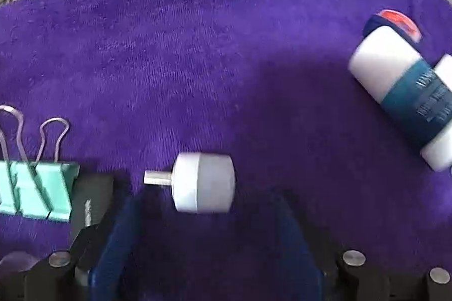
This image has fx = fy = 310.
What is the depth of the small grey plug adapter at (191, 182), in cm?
12.3
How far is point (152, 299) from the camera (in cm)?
10.7
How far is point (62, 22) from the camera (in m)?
0.168
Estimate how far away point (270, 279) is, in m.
0.112
